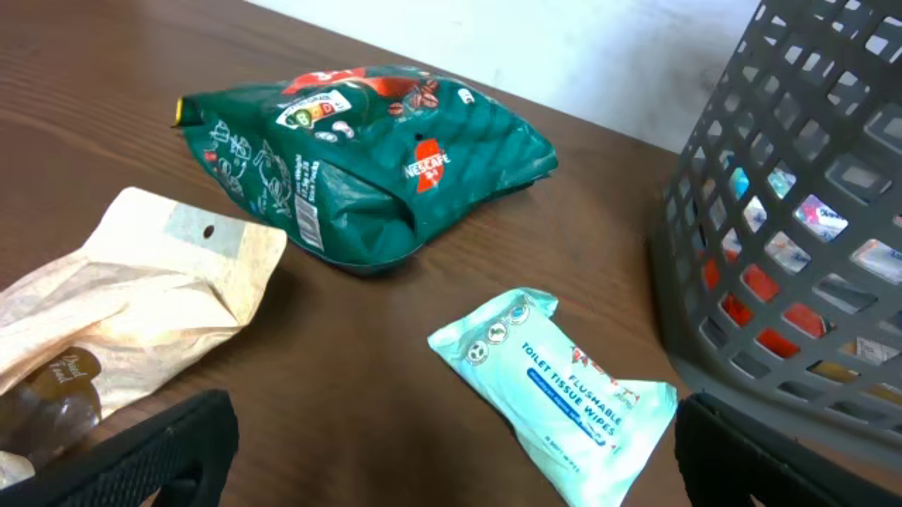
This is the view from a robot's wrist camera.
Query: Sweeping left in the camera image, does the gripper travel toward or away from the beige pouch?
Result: toward
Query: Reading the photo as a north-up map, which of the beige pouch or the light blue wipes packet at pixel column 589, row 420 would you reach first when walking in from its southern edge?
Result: the light blue wipes packet
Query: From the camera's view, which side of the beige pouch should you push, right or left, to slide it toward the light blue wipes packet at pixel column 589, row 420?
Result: left
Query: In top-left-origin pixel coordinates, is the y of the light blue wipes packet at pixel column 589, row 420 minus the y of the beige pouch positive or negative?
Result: positive
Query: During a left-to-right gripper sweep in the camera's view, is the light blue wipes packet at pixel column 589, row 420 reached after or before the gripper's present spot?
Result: after
